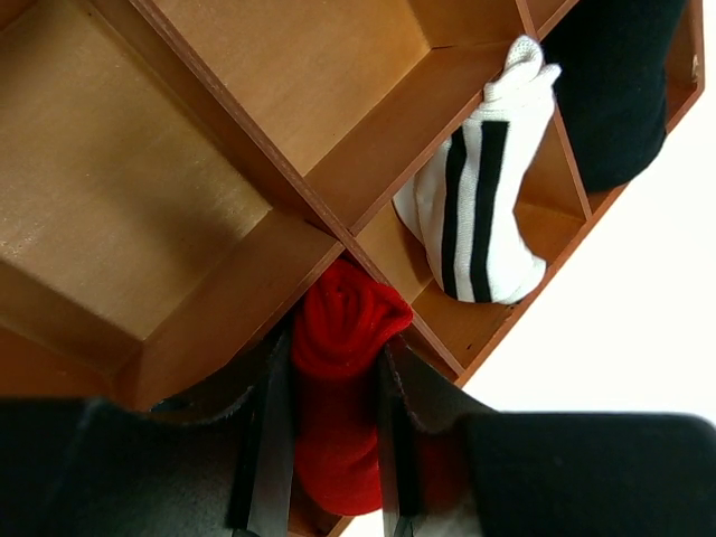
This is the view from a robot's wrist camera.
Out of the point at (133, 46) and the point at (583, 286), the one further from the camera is the point at (583, 286).
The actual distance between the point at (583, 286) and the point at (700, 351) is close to 12.2 in.
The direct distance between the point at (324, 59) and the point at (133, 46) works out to 2.3 in.
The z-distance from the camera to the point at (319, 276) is 4.9 in.
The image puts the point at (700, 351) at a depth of 19.0 in.
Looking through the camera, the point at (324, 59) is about 5.6 in away.
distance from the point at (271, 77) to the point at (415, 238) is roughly 3.5 in
